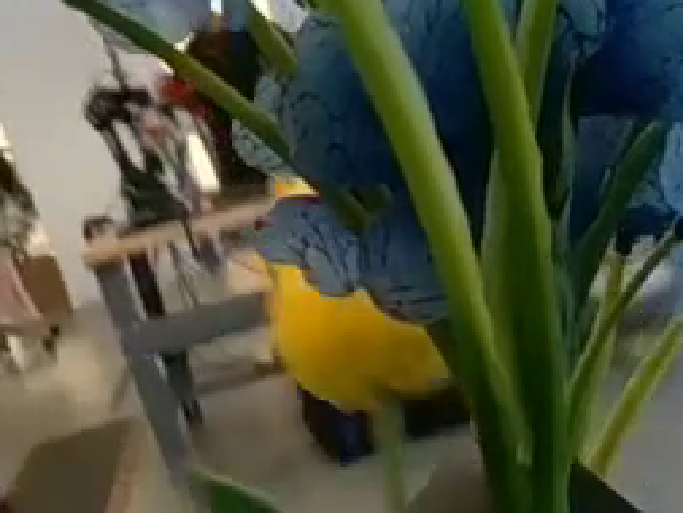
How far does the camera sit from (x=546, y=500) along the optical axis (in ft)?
0.270

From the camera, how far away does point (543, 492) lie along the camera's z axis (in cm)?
8.3

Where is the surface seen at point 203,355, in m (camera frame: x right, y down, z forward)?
(-0.492, 0.365, 3.238)

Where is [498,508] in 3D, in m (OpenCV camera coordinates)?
(0.015, 0.024, 0.082)

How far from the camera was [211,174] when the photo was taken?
3068mm

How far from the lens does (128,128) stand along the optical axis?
301.0cm

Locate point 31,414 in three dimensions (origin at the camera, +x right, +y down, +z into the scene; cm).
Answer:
(-135.8, 70.5, 396.6)

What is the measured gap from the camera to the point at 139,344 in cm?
285.9

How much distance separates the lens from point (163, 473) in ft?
9.759

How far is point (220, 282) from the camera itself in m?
3.142

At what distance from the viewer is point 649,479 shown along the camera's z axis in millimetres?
2106

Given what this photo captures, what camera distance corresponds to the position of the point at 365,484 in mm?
2513
